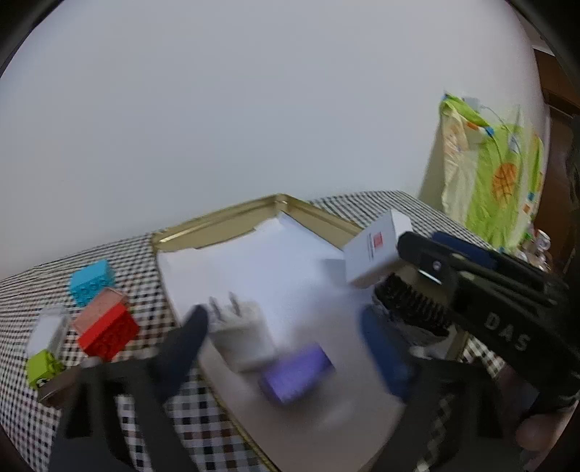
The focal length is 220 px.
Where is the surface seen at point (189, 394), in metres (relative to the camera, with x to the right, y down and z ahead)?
(-0.074, 0.118, 0.134)

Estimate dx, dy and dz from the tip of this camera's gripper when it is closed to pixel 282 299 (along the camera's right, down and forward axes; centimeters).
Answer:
(-0.1, 2.0, 8.8)

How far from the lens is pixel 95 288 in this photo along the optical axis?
0.190 metres

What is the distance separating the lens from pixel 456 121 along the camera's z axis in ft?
1.192

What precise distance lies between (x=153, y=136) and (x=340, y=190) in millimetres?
346

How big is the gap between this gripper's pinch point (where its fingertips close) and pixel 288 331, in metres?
0.071

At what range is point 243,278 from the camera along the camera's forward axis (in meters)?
0.240

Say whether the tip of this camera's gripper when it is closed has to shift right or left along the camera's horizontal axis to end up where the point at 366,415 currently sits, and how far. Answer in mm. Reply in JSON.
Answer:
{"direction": "right", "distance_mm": 61}

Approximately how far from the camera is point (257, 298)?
21.8cm

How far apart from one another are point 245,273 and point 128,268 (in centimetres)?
17.8

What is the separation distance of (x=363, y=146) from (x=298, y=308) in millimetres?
337

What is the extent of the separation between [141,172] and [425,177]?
0.627m

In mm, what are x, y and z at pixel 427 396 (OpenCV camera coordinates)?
(49, 52, 51)

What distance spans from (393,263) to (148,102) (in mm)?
357

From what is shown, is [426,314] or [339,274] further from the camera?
[339,274]

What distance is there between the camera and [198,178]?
0.317 m

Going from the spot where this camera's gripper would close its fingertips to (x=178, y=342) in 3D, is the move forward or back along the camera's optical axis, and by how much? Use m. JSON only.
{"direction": "back", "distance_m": 0.052}

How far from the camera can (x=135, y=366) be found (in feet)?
0.200

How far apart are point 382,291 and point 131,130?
37.1 centimetres

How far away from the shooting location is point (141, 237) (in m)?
0.325

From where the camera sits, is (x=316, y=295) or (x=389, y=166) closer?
(x=316, y=295)

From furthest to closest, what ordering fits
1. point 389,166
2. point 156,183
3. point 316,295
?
point 389,166 > point 156,183 > point 316,295

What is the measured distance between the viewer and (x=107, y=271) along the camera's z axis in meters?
0.208

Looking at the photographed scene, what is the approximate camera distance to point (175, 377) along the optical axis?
0.223ft

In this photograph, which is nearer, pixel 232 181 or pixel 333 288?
pixel 333 288

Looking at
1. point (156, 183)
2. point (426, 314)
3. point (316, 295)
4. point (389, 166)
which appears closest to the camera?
point (426, 314)

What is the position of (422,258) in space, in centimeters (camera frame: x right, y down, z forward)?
(8.5, 0.9, 11.8)
